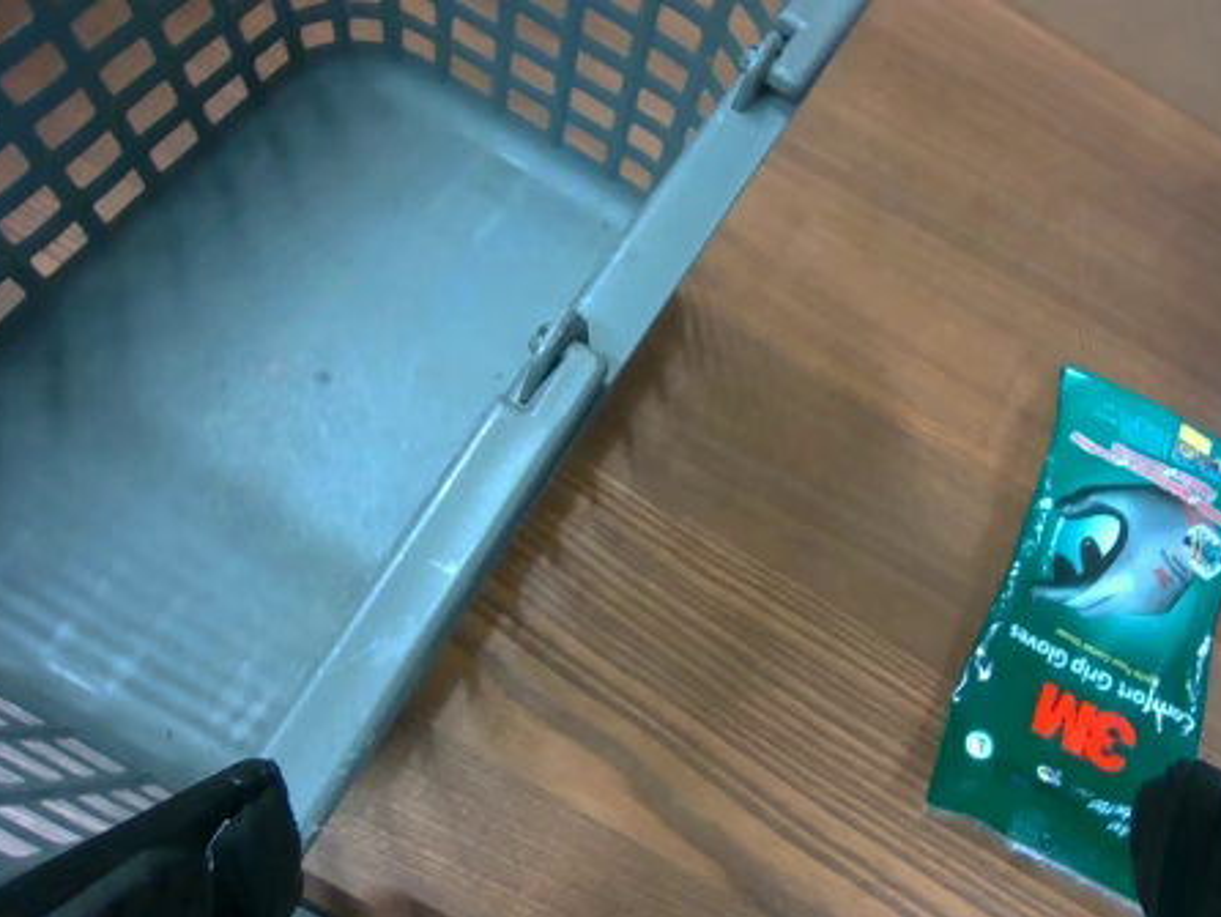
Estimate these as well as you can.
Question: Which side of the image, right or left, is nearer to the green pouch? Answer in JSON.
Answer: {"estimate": "right"}

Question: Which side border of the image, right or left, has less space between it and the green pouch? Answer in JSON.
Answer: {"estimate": "right"}

